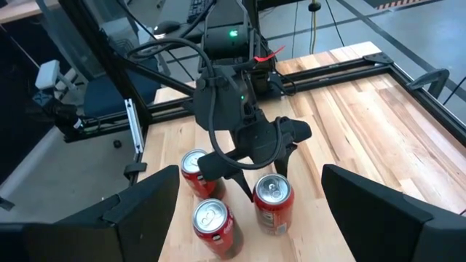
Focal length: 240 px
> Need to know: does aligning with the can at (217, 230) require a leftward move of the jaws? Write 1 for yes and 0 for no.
1
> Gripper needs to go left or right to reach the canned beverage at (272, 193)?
Right.
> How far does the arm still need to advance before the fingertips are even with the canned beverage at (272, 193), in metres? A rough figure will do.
0.18 m.
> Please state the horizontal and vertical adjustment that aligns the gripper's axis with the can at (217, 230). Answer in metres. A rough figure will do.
Left: 0.03 m, down: 0.20 m.
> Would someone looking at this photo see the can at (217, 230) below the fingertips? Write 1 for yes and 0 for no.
1.
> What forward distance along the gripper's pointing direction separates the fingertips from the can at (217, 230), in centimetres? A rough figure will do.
17 cm.
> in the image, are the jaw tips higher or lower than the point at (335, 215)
Higher.
